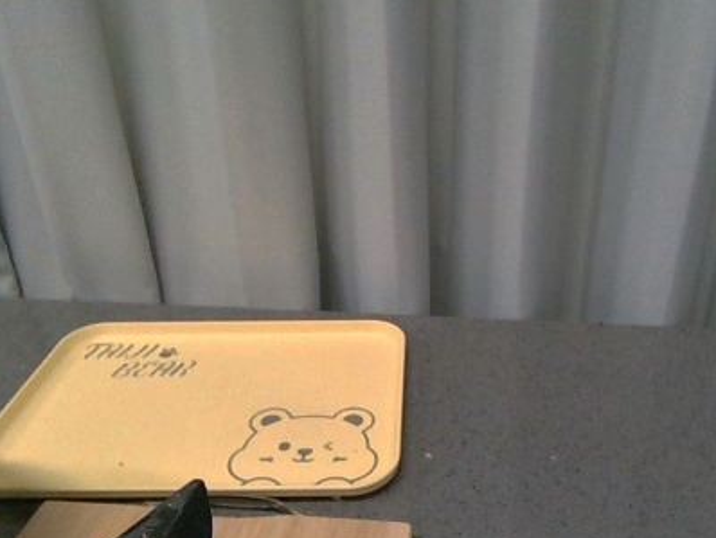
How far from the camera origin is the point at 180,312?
0.742 meters

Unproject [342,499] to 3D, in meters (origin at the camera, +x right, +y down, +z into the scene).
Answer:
(-0.010, 0.155, 0.474)

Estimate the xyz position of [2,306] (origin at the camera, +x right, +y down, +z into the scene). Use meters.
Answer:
(-0.363, 0.041, 0.772)

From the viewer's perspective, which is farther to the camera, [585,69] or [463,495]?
[585,69]

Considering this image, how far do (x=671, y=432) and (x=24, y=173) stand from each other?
0.624 m

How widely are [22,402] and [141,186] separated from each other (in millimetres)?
234

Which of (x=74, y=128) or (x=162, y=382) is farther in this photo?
(x=74, y=128)

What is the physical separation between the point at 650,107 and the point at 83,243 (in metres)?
0.542

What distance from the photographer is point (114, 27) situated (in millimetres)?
659

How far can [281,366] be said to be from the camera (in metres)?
0.632

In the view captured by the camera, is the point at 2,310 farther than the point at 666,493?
Yes

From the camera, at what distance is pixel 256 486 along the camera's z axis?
48.0 cm

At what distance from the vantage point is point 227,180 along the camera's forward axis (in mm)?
680

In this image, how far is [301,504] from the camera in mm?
471

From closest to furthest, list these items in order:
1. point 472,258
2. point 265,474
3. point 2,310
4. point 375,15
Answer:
point 265,474, point 375,15, point 472,258, point 2,310

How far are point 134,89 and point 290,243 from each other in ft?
0.635

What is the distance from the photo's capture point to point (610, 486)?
18.35 inches

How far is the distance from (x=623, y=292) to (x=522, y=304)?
0.099 metres

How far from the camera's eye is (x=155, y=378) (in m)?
0.627

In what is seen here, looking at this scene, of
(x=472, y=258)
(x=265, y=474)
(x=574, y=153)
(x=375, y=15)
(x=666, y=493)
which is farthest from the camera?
(x=472, y=258)

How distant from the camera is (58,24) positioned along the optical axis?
0.629 m

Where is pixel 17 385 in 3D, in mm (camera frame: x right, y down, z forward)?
(-289, 101, 632)

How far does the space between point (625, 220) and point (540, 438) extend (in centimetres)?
24.7
